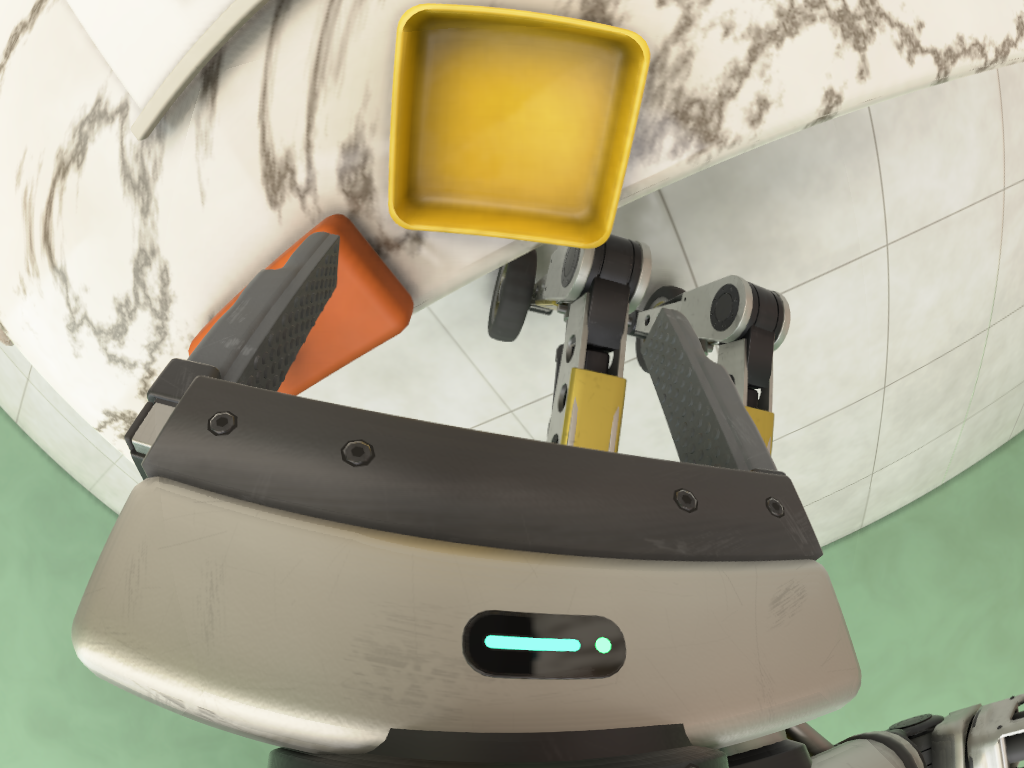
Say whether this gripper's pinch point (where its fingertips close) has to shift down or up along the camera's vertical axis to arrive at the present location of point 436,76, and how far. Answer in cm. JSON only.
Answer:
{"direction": "up", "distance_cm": 9.4}

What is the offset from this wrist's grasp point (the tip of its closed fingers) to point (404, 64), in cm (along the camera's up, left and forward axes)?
(8.5, 3.5, -1.6)

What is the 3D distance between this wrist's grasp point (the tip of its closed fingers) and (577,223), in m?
0.069

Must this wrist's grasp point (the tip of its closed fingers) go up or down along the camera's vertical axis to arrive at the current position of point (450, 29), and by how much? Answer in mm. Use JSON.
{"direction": "up", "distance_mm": 110}

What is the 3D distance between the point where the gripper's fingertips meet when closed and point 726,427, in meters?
0.083

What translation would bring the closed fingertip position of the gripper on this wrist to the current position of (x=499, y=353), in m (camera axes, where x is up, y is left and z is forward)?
(0.048, 0.028, 1.016)

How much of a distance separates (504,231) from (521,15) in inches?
3.35

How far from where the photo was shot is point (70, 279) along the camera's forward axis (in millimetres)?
201

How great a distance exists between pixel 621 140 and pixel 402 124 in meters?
0.084

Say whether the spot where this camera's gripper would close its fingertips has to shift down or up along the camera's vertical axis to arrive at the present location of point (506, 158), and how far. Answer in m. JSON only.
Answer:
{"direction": "up", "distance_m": 0.066}

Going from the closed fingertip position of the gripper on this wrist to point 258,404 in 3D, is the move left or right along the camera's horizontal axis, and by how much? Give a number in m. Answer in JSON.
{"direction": "left", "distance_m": 0.034}

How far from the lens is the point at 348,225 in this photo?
18.8 centimetres

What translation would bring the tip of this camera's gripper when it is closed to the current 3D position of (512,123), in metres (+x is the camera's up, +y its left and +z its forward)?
(0.078, -0.004, 0.019)

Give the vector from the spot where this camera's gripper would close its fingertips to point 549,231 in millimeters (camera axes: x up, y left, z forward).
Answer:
(33, -19, 31)

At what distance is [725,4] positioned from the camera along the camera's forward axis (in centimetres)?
12.9

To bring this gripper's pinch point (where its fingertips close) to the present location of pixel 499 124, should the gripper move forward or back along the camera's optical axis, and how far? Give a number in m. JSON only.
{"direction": "forward", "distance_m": 0.019}

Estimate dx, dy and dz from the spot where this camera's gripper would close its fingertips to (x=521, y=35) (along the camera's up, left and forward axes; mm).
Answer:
(107, -7, -6)

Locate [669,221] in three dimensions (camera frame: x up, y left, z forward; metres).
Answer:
(0.362, -0.351, 0.929)

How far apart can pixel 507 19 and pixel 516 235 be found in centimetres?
8.7

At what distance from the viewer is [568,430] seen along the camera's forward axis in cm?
49.2
